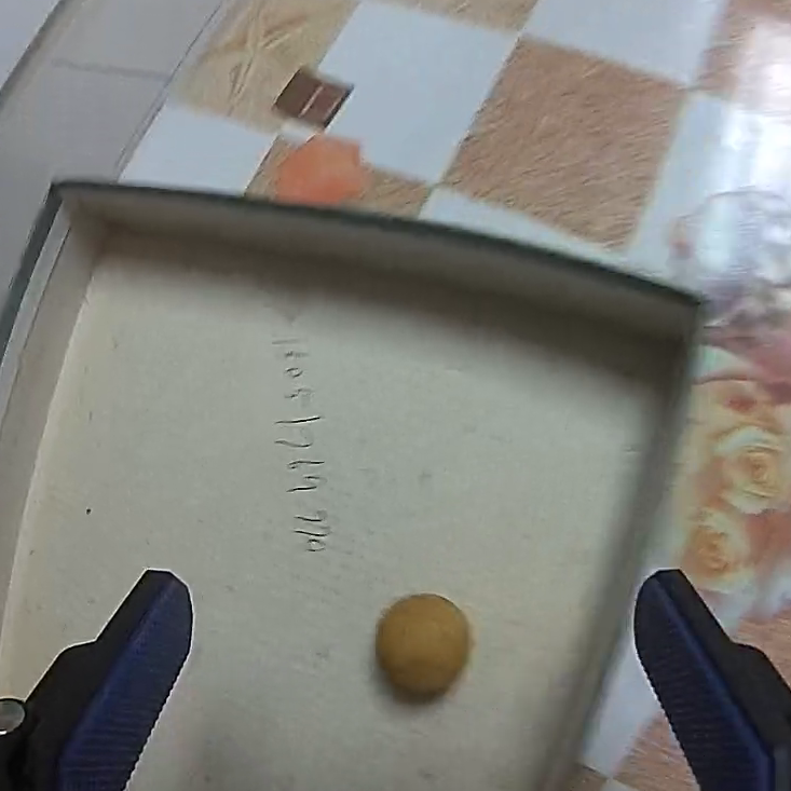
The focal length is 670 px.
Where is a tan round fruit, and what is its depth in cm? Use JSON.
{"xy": [424, 630], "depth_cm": 15.4}
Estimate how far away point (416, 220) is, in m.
0.16
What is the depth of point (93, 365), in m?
0.22
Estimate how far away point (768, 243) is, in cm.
16.8
